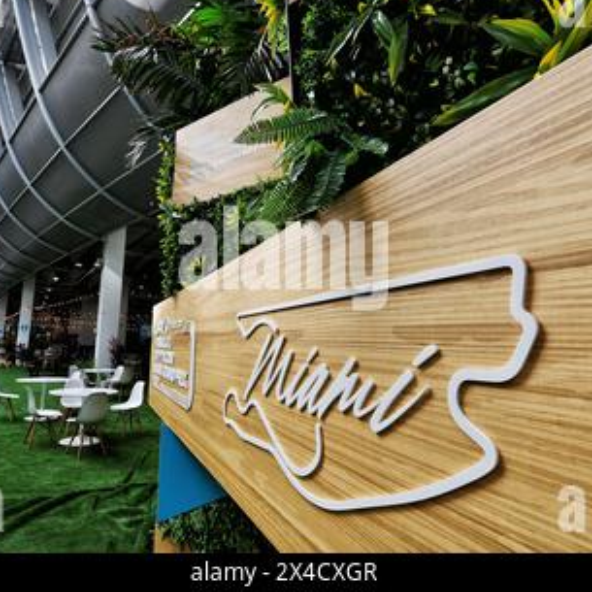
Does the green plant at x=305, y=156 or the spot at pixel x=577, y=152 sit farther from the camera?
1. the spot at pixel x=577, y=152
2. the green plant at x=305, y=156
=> 2. the green plant at x=305, y=156
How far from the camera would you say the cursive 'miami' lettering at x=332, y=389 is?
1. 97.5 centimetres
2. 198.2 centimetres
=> 2. 198.2 centimetres
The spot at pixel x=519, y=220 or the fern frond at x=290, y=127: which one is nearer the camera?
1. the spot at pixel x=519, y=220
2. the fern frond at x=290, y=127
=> 1. the spot at pixel x=519, y=220
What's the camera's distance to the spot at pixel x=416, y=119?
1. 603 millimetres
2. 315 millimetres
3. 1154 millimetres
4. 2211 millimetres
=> 4. 2211 millimetres
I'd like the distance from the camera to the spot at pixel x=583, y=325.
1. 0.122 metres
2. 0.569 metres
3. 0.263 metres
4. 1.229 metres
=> 4. 1.229 metres
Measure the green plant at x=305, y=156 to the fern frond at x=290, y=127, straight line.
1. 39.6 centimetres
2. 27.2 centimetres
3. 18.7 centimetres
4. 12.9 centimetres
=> 4. 12.9 centimetres
